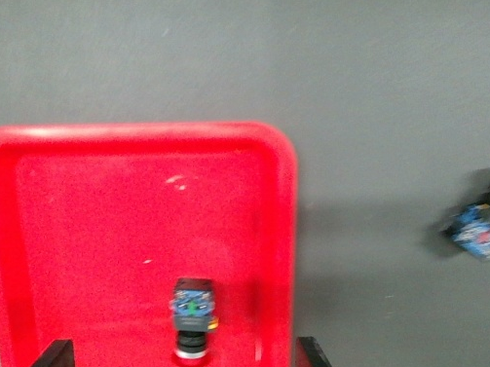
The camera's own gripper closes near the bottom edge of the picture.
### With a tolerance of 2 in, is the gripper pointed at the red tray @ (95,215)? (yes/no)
no

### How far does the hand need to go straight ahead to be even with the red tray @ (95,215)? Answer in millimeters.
I'd say 179 mm.

